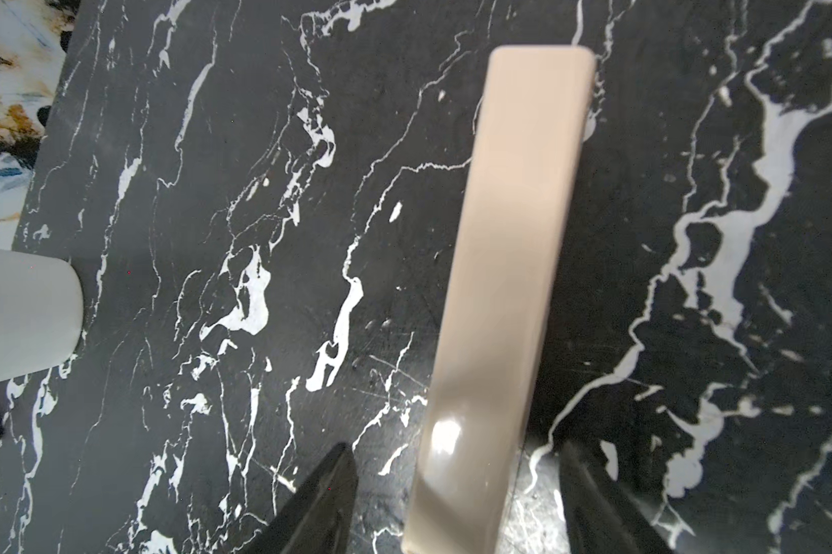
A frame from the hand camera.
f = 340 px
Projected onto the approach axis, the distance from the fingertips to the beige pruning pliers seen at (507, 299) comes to 0.01 metres.
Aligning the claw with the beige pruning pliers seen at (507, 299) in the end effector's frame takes 0.01 metres to the right and 0.04 metres up.
